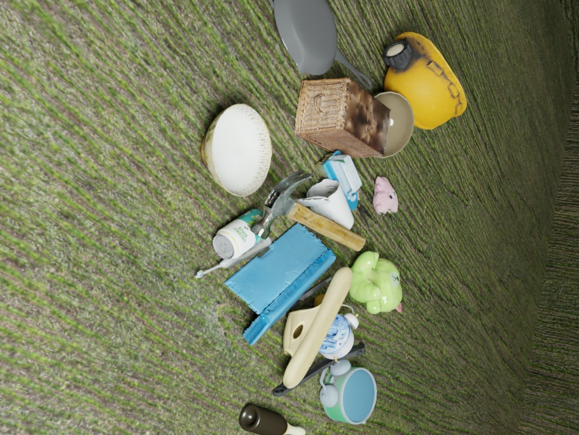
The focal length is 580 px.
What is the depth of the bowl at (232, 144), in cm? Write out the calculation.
Edges: (237, 103), (238, 196)
Actual size across the view ≈ 15.0 cm
Apparent size = sqrt((238 - 237)^2 + (196 - 103)^2) = 93 px
Depth = focal length * actual size / apparent size = 580 * 15.0 / 93 = 93.5 cm
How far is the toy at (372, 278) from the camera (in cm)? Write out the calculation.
Edges: (374, 251), (374, 314)
Actual size across the view ≈ 14.4 cm
Apparent size = 314 - 251 = 63 px
Depth = focal length * actual size / apparent size = 580 * 14.4 / 63 = 132.6 cm
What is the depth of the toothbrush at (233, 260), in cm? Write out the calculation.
Edges: (196, 278), (271, 241)
Actual size across the view ≈ 14.4 cm
Apparent size = sqrt((271 - 196)^2 + (278 - 241)^2) = 84 px
Depth = focal length * actual size / apparent size = 580 * 14.4 / 84 = 99.4 cm
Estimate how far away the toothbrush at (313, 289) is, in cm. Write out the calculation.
Edges: (299, 300), (333, 276)
Actual size across the view ≈ 8.6 cm
Apparent size = sqrt((333 - 299)^2 + (300 - 276)^2) = 42 px
Depth = focal length * actual size / apparent size = 580 * 8.6 / 42 = 118.8 cm
